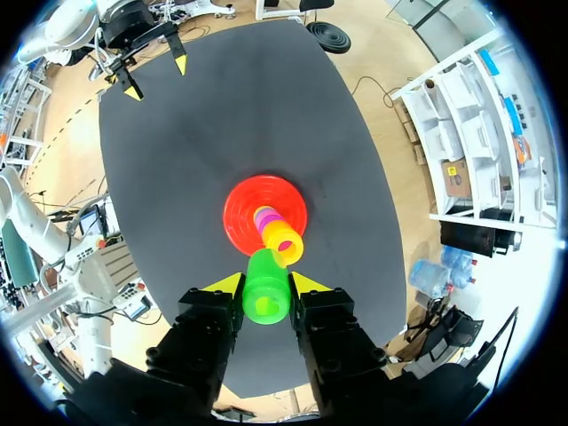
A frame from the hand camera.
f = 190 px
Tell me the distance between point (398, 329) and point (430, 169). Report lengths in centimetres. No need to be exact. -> 126 centimetres
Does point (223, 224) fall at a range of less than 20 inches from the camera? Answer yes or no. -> Yes
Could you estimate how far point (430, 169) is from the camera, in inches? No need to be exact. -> 43 inches
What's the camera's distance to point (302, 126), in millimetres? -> 389 millimetres
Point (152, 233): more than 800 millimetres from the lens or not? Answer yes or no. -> No
